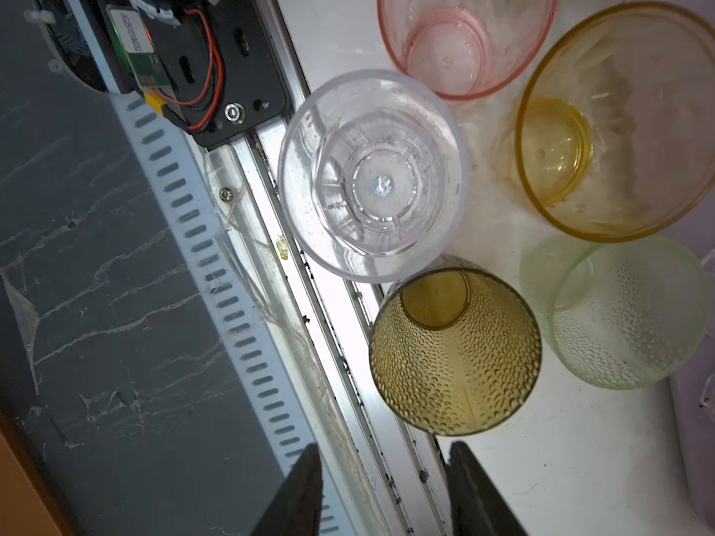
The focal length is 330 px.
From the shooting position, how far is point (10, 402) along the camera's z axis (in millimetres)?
308

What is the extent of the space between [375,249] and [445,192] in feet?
0.13

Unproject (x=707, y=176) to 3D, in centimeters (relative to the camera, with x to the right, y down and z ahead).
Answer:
(14.2, -3.4, 12.2)

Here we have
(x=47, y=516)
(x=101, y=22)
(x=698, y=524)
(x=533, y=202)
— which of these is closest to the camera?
(x=533, y=202)

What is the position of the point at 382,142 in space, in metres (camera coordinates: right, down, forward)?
(0.011, -0.051, 0.144)

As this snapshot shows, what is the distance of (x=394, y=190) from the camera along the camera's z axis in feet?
0.48

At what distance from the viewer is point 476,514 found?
7.0 centimetres

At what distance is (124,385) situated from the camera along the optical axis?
28.9 centimetres

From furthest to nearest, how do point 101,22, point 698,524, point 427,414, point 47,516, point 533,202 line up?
1. point 47,516
2. point 698,524
3. point 101,22
4. point 427,414
5. point 533,202

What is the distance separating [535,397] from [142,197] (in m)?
0.33

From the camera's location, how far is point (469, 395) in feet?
0.56

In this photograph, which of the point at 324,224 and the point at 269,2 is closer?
the point at 324,224

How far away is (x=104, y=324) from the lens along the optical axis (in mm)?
280

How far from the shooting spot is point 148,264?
0.869 ft

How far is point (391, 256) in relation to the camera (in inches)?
5.81

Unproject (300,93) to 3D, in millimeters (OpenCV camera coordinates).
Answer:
(-37, -108, 226)

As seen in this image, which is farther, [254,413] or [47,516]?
[47,516]

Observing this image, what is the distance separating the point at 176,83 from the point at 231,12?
54 millimetres

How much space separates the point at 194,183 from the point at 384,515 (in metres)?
0.29

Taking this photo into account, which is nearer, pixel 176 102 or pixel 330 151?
pixel 330 151

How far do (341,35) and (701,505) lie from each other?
1.384 ft

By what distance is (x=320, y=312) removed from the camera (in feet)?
0.84

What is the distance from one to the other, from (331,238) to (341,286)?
0.10 meters
